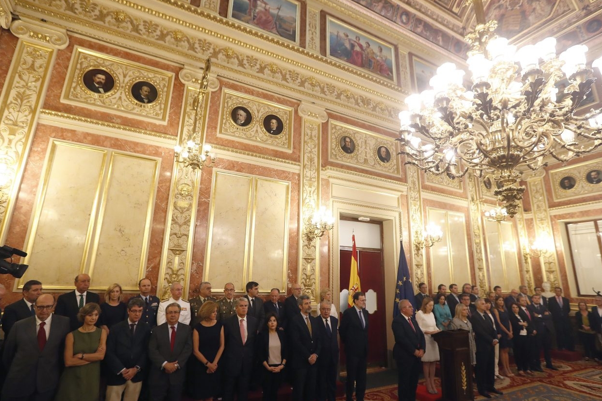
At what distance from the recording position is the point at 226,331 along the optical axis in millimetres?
4053

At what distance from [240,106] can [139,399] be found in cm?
512

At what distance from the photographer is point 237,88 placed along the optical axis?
6618 millimetres

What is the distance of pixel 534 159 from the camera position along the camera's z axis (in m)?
4.60

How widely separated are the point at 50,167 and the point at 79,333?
2.89m

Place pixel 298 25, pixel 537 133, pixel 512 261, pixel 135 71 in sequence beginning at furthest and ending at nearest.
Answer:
pixel 512 261, pixel 298 25, pixel 135 71, pixel 537 133

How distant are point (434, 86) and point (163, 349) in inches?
195

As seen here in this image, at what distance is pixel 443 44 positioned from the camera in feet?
30.4

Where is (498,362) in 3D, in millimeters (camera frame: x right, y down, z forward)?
(4229, 3467, 7012)

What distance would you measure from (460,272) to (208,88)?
7.50 metres

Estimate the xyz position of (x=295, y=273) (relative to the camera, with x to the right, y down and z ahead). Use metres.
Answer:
(-0.10, 1.39, 6.31)

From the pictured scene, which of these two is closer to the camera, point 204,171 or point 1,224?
point 1,224

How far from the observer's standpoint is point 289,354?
435 centimetres

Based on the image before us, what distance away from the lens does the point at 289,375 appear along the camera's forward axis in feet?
14.3

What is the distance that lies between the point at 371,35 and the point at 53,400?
9.18 meters

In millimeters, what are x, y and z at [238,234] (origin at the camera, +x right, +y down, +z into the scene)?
(-1145, 612, 5966)

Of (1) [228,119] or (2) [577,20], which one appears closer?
(1) [228,119]

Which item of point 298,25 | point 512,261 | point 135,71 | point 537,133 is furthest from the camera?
point 512,261

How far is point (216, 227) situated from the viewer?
5.81 m

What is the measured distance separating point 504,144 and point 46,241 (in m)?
6.37

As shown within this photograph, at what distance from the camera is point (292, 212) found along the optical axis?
659 cm

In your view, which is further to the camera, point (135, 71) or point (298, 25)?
point (298, 25)

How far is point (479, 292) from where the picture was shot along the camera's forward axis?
342 inches
